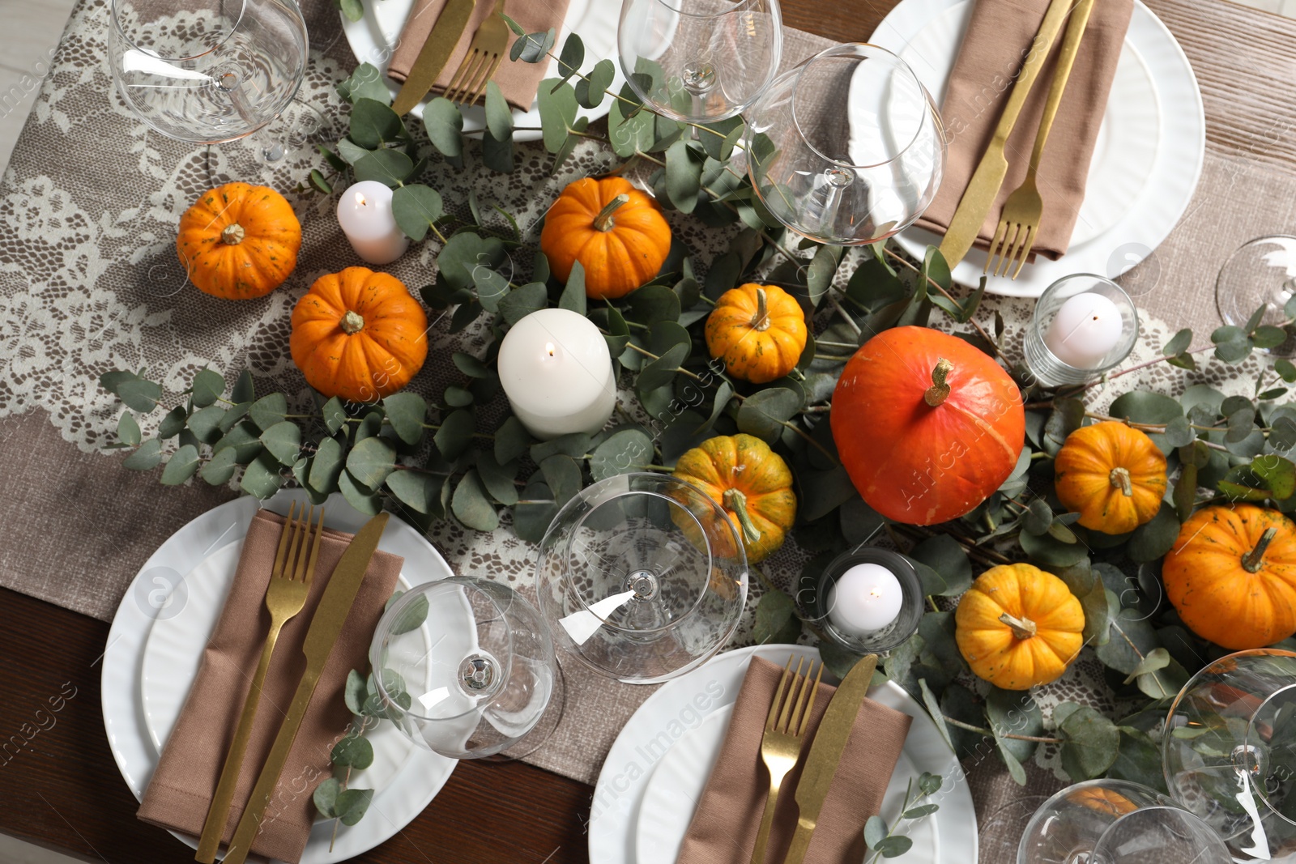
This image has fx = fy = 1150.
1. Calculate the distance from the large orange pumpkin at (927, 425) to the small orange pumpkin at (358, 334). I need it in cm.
34.4 cm
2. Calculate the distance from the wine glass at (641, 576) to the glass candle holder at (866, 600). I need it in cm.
14.2 cm
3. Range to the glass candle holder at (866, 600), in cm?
66.9 cm
